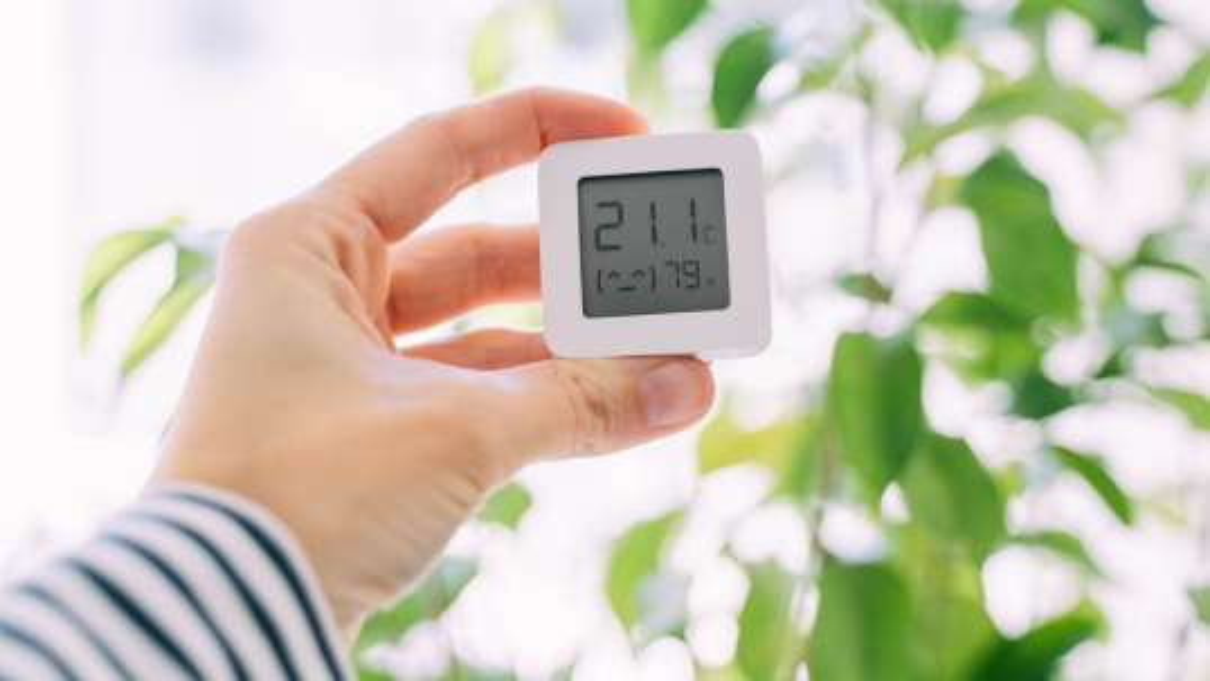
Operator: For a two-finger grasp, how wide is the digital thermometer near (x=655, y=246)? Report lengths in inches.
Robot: 1.7
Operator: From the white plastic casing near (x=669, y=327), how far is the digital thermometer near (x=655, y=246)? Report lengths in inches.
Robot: 0.6
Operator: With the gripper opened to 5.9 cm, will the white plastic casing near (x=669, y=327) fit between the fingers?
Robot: Yes
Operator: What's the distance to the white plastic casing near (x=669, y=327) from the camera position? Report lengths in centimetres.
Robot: 16.1
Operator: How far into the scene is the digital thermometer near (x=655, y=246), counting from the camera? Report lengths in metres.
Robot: 0.164
